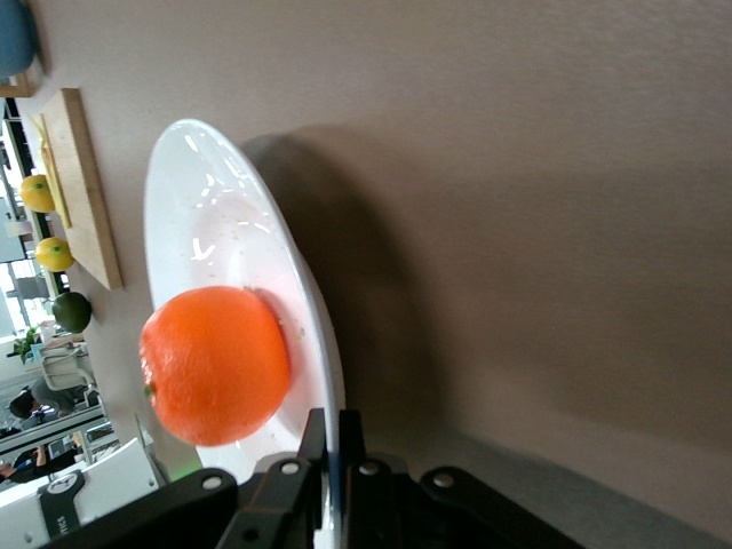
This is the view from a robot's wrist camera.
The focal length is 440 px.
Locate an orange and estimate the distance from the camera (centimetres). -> (215, 364), 18.1cm
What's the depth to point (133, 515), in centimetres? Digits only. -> 9.8
